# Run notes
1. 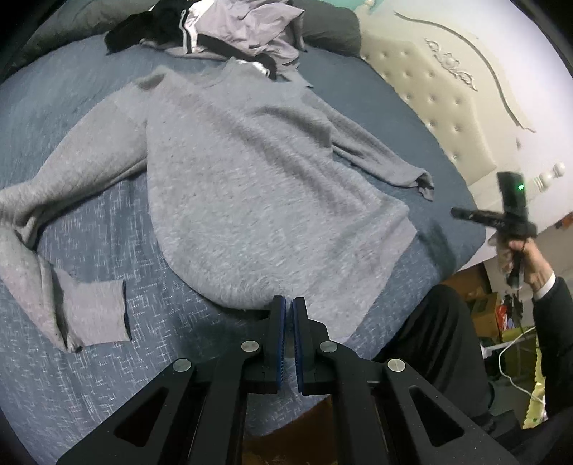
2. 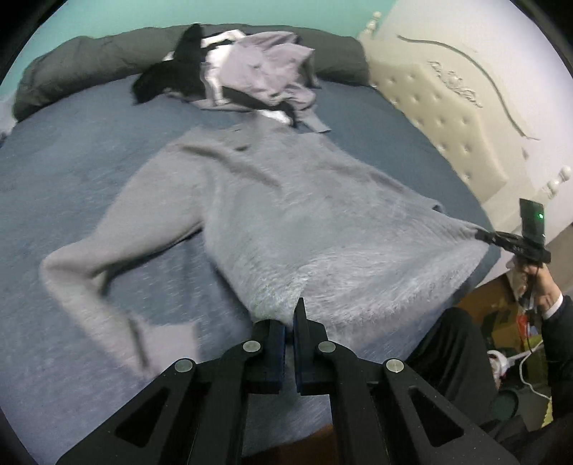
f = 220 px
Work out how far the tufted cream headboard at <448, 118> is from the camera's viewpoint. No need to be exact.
74 cm
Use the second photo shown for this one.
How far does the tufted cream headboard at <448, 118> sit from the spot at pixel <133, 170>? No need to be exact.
126 cm
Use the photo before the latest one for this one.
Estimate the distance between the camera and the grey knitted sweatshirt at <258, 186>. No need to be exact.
28 cm
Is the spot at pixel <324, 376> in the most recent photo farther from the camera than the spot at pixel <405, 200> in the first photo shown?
nope
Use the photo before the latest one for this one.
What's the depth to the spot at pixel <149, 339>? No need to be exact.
17 cm
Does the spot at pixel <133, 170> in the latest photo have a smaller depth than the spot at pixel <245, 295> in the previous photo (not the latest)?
nope
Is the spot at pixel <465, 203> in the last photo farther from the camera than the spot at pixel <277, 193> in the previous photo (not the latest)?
yep
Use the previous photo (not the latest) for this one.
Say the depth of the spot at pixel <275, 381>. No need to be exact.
7 cm
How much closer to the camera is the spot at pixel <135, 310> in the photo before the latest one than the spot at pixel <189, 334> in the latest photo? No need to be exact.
7 cm
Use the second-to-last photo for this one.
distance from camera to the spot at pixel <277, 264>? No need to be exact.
24 cm
